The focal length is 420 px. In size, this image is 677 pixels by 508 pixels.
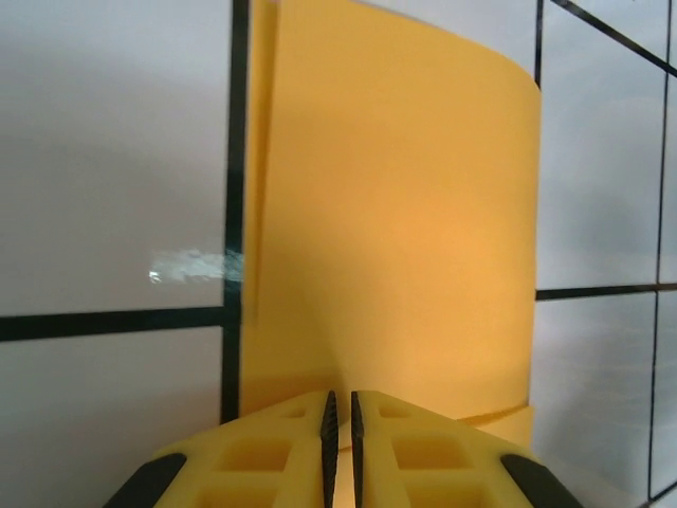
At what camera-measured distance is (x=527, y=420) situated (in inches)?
5.23

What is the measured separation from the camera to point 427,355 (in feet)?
0.357

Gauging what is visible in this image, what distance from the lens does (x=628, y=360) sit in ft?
0.582

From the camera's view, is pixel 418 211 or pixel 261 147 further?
pixel 418 211

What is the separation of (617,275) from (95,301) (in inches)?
7.25

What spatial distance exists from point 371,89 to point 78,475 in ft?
0.315

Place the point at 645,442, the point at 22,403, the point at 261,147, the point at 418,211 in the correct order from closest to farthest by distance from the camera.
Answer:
the point at 22,403, the point at 261,147, the point at 418,211, the point at 645,442

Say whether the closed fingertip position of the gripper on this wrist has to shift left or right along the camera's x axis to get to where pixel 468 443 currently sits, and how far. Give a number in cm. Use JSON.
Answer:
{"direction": "right", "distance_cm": 2.0}

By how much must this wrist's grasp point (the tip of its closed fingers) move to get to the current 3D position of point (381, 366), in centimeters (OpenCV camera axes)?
(0.9, -0.8, 0.7)

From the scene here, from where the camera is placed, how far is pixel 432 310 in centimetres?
10.9

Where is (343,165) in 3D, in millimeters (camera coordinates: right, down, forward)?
(2, -21, 95)

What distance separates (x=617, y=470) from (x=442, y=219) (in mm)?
149

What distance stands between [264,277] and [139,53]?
0.046 m

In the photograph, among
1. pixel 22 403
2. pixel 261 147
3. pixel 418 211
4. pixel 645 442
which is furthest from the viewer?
pixel 645 442

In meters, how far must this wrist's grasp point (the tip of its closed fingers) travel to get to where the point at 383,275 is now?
0.032

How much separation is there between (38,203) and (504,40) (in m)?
0.128

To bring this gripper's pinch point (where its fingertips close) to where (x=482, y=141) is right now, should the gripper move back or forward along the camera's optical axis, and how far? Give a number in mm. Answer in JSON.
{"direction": "forward", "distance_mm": 24}

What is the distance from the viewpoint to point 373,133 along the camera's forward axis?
99 millimetres

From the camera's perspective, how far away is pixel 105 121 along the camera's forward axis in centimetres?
7.0

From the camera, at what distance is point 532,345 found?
0.454 feet

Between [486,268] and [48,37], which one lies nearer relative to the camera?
[48,37]

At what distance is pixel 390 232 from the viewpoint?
4.03 inches

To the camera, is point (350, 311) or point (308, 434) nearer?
point (308, 434)

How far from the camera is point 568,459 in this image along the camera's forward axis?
0.154m

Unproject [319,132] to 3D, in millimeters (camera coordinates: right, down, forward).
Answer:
(-4, -27, 91)

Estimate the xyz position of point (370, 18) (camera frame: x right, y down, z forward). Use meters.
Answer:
(0.008, -0.056, 0.097)

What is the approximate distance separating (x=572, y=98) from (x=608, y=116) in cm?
2.7
